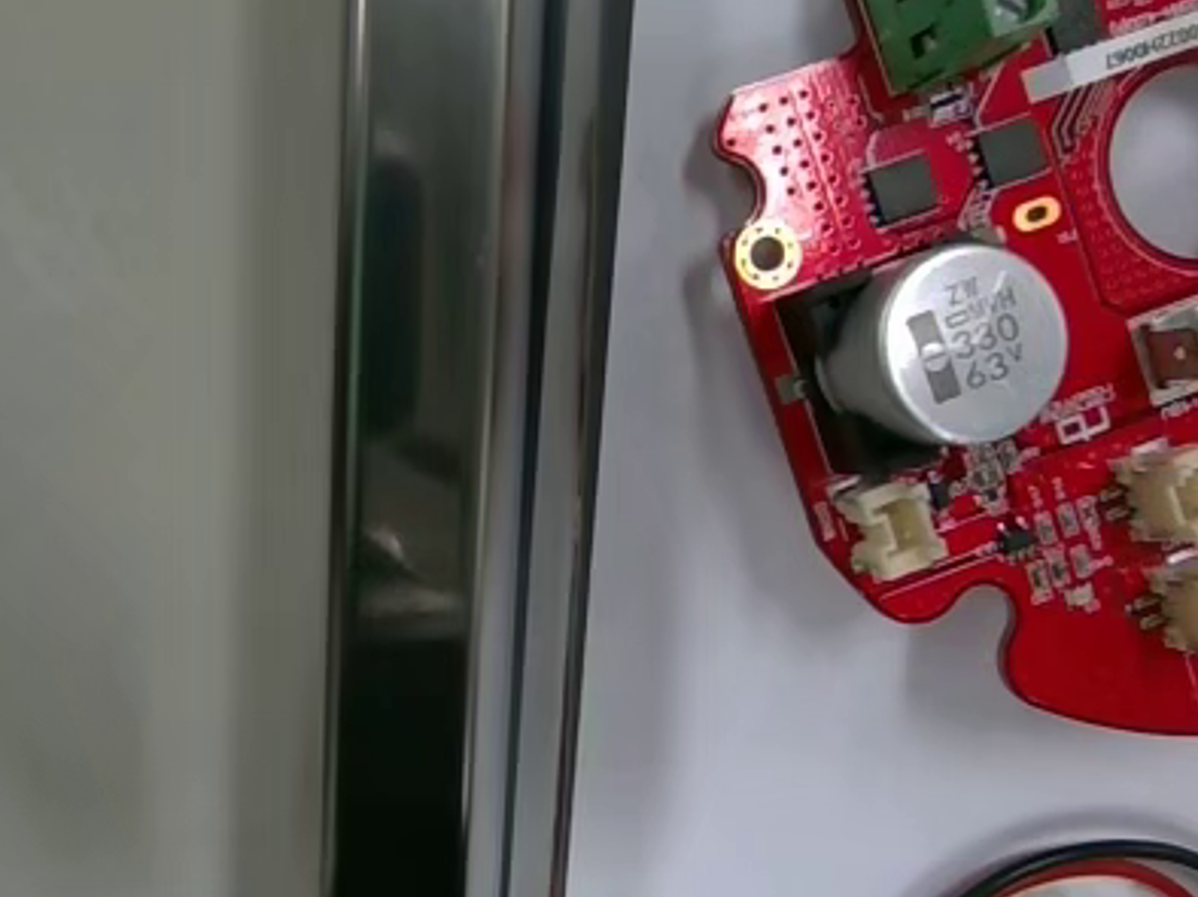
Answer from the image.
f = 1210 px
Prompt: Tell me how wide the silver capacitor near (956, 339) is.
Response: Maybe 17 mm.

